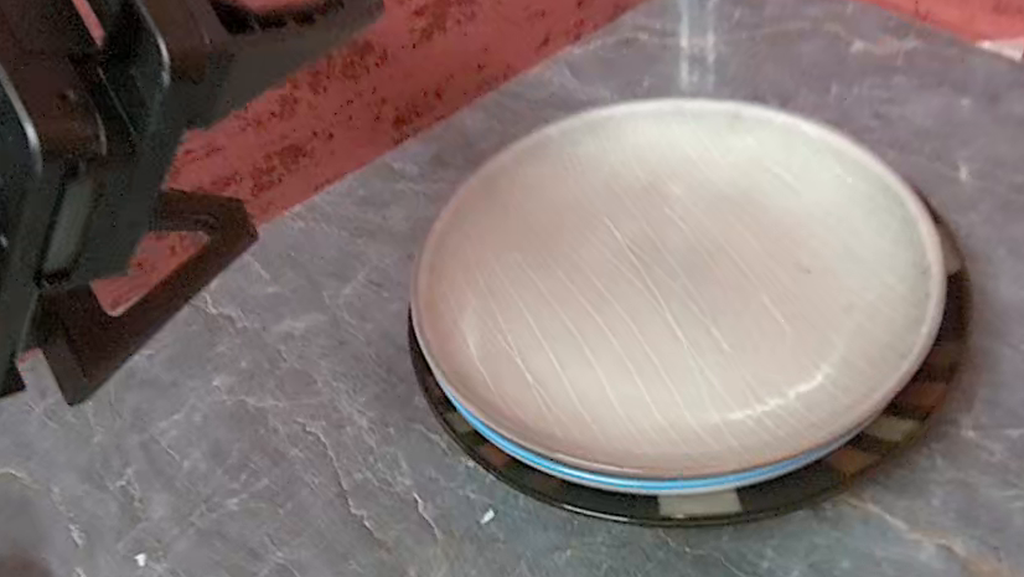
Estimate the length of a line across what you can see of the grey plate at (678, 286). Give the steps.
Real size ≈ 20.2 cm
Edge pixels: (419, 253), (935, 336)
Apparent size = sqrt((935 - 419)^2 + (336 - 253)^2) = 523 px
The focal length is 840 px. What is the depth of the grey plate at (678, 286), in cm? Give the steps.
Distance = focal length * real size / apparent size = 840 * 20.2 / 523 = 32.4 cm
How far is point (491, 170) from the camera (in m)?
0.40
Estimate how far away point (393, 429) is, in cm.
36.4
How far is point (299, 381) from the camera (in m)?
0.39
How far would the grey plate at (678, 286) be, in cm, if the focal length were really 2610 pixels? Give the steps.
Distance = focal length * real size / apparent size = 2610 * 20.2 / 523 = 100.8 cm
